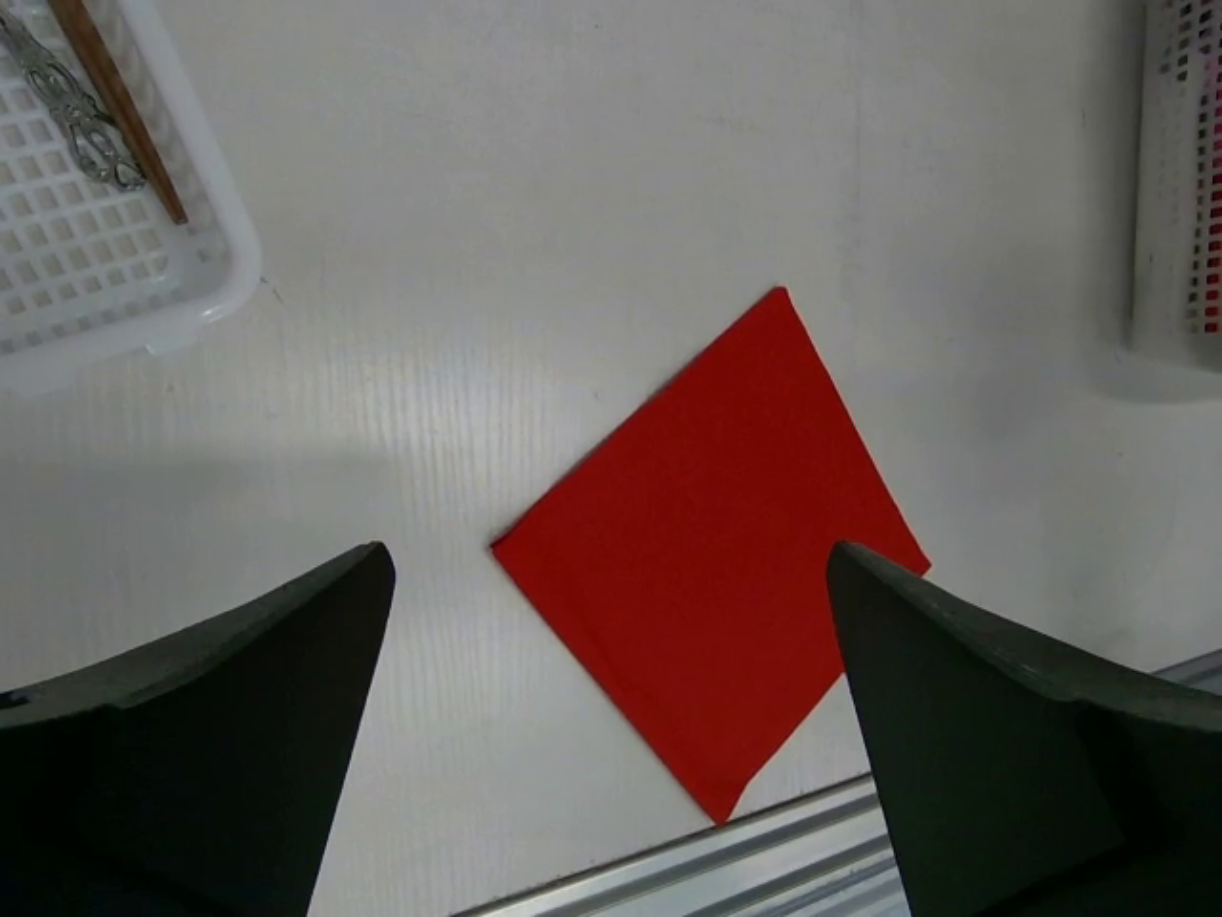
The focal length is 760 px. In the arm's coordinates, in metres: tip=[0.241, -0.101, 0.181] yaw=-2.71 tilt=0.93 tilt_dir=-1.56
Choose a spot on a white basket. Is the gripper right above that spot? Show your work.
White basket: at (115, 287)
Going straight down, the gripper lands at: (388, 479)
Offset right in the image ~ -0.089 m
Offset up in the image ~ 0.067 m
Image right, in the arm's axes = (cos(yaw), sin(yaw)) = (cos(-2.71), sin(-2.71)) = (-0.908, -0.418)
Image up, in the arm's axes = (-sin(yaw), cos(yaw)) = (0.418, -0.908)
Move = offset right * image right + offset up * image up = -0.089 * (-0.908, -0.418) + 0.067 * (0.418, -0.908) = (0.109, -0.024) m
Goal = tip + move = (0.241, -0.101) + (0.109, -0.024) = (0.350, -0.125) m
Length of the move = sqrt(0.109**2 + (-0.024)**2) = 0.112 m
Lined up (within 0.02 m)? 0.112 >= 0.02, so no
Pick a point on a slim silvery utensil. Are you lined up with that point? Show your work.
Slim silvery utensil: at (71, 106)
Going straight down, the gripper lands at: (388, 479)
Offset right in the image ~ -0.098 m
Offset up in the image ~ 0.122 m
Image right, in the arm's axes = (cos(yaw), sin(yaw)) = (cos(-2.71), sin(-2.71)) = (-0.908, -0.418)
Image up, in the arm's axes = (-sin(yaw), cos(yaw)) = (0.418, -0.908)
Move = offset right * image right + offset up * image up = -0.098 * (-0.908, -0.418) + 0.122 * (0.418, -0.908) = (0.140, -0.070) m
Goal = tip + move = (0.241, -0.101) + (0.140, -0.070) = (0.381, -0.171) m
Length of the move = sqrt(0.140**2 + (-0.070)**2) = 0.157 m
Lined up (within 0.02 m)? 0.157 >= 0.02, so no
